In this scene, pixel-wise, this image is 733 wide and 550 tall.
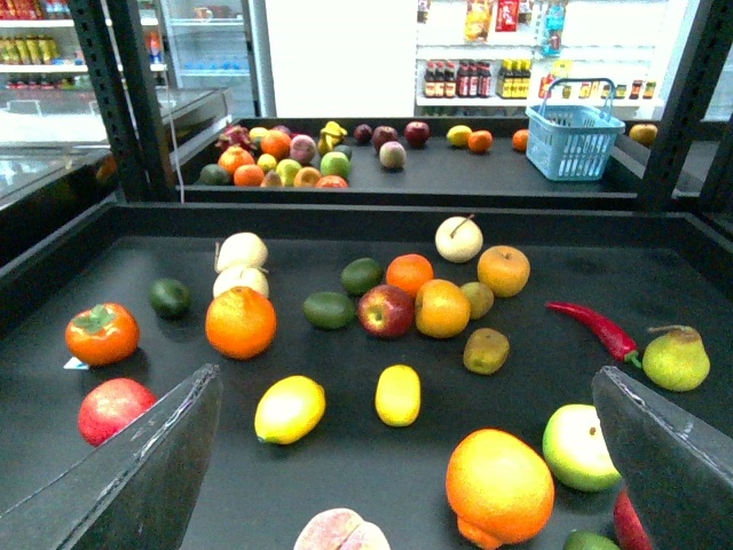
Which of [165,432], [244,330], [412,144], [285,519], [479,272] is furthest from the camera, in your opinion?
[412,144]

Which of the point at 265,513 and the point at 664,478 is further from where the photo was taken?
the point at 265,513

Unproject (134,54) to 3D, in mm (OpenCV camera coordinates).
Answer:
(-520, -507, 1013)

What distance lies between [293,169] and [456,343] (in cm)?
84.7

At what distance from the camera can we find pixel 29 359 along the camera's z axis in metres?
0.68

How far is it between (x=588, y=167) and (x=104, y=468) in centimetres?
156.9

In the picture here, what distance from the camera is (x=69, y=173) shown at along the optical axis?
40.90 inches

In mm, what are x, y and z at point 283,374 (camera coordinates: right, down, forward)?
(-122, 137, 668)

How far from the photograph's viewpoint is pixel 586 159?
1394 millimetres

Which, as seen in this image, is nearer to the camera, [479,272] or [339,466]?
[339,466]

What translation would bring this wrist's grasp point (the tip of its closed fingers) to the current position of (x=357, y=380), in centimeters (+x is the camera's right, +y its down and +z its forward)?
(-2.0, 12.2, 55.7)

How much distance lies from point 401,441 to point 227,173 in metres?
1.04

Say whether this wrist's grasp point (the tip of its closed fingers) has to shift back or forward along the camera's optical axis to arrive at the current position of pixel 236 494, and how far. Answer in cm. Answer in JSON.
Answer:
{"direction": "forward", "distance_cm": 40.9}

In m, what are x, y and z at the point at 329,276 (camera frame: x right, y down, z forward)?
(-0.072, -0.007, 0.885)

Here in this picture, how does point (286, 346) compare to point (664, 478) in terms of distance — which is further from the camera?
point (286, 346)

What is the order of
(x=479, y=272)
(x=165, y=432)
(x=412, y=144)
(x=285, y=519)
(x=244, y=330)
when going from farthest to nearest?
1. (x=412, y=144)
2. (x=479, y=272)
3. (x=244, y=330)
4. (x=285, y=519)
5. (x=165, y=432)

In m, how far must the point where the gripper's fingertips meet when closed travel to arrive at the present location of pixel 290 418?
0.47

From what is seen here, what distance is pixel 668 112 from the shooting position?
1.02m

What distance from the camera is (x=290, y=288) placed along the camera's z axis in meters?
0.86

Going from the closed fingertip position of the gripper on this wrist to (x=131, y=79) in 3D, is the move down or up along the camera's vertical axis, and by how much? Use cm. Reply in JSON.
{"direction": "up", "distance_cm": 48.7}

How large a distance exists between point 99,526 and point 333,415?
0.56 meters

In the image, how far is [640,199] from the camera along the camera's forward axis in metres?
1.13

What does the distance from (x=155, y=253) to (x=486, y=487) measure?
80.1cm

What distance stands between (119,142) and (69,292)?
44.0cm

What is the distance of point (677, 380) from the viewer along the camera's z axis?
60.1 cm

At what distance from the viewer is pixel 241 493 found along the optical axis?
20.07 inches

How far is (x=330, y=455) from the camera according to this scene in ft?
1.81
